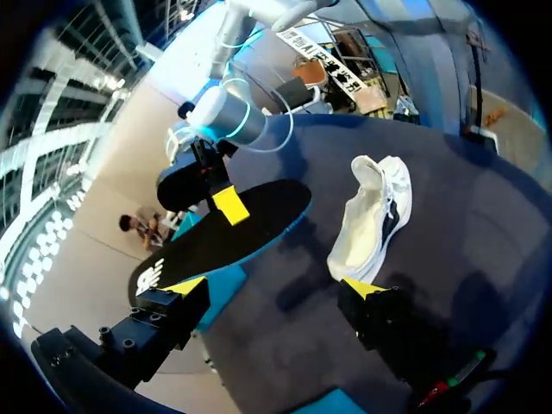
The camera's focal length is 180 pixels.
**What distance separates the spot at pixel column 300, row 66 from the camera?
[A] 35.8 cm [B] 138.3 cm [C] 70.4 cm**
B

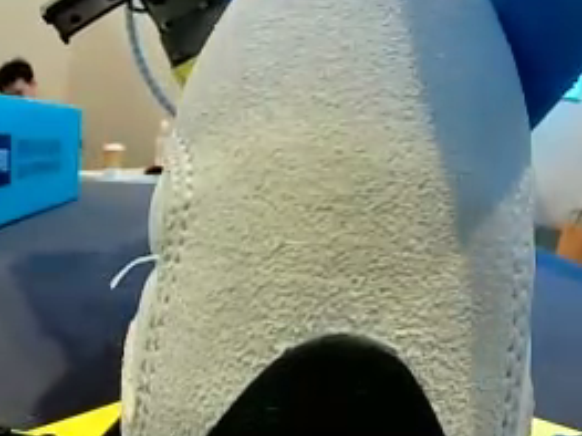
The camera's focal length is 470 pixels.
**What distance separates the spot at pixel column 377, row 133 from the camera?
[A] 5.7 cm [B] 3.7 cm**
A

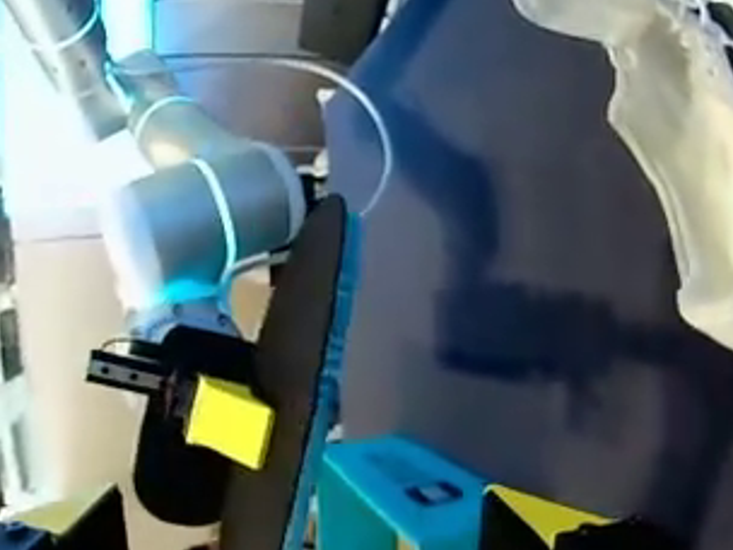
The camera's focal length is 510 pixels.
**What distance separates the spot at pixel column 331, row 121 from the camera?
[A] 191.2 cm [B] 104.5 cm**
B

